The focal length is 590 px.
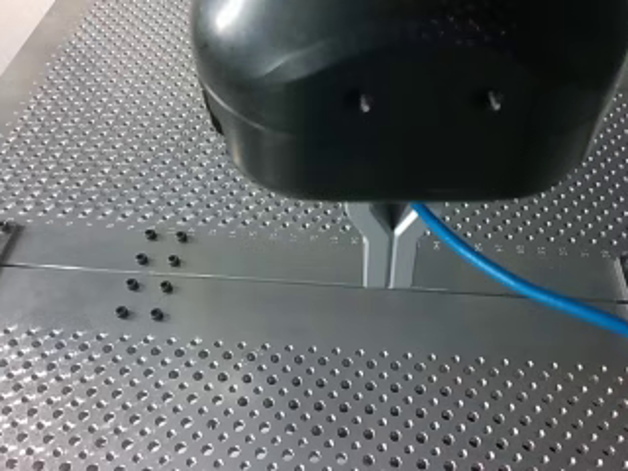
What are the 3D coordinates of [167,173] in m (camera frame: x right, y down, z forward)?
(-0.155, -0.065, 0.644)

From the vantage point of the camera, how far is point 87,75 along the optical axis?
76.5cm

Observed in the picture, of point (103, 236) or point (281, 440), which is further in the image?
point (103, 236)

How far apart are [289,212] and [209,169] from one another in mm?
109

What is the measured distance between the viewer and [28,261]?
1.861 ft

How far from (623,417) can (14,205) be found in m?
0.590

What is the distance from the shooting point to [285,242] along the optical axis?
1.891 feet

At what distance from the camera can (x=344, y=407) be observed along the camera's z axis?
0.469m

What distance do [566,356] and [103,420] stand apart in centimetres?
37.5

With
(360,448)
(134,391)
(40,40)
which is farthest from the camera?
(40,40)

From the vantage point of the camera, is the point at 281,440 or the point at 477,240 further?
the point at 477,240

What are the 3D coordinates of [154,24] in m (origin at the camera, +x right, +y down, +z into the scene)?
(-0.219, -0.289, 0.843)

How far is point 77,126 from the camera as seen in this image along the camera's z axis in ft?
2.292

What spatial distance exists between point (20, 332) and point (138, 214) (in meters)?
0.154

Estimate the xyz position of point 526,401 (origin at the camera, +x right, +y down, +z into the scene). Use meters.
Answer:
(0.168, 0.131, 0.462)

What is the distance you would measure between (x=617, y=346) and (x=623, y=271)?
0.269ft

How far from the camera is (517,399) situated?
1.518ft

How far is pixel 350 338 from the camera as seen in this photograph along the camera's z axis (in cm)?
50.4

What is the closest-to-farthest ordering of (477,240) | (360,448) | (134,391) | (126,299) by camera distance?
(360,448), (134,391), (126,299), (477,240)

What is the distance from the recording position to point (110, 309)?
530 mm

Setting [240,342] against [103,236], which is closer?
[240,342]

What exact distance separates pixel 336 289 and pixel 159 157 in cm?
26.0

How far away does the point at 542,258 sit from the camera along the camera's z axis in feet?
1.826
